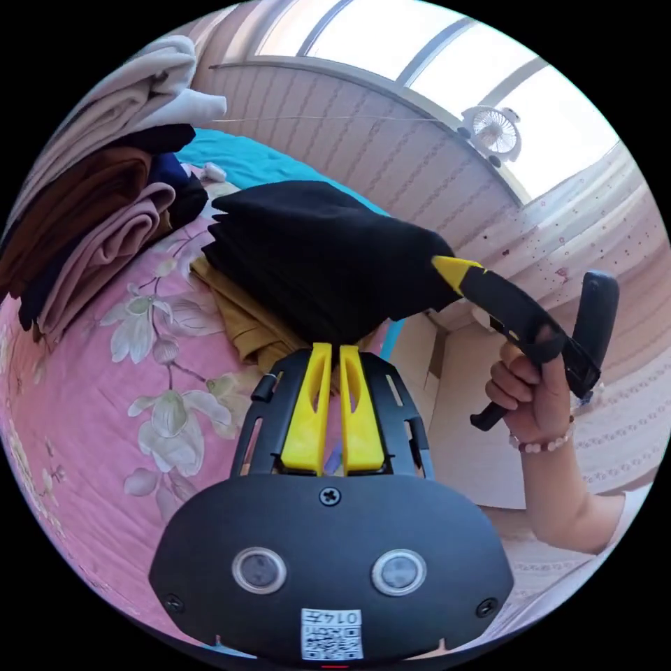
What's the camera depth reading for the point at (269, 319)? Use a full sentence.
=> The estimated depth of the point at (269, 319) from the camera is 0.169 meters.
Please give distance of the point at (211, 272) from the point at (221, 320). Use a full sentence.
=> The point at (211, 272) and the point at (221, 320) are 0.055 meters apart.
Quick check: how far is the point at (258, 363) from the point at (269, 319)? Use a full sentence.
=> The direct distance between the point at (258, 363) and the point at (269, 319) works out to 0.040 meters.
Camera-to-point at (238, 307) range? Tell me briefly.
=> The point at (238, 307) is at a depth of 0.167 meters.
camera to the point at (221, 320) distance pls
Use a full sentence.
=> Along the camera's viewing axis, the point at (221, 320) is 0.163 meters out.
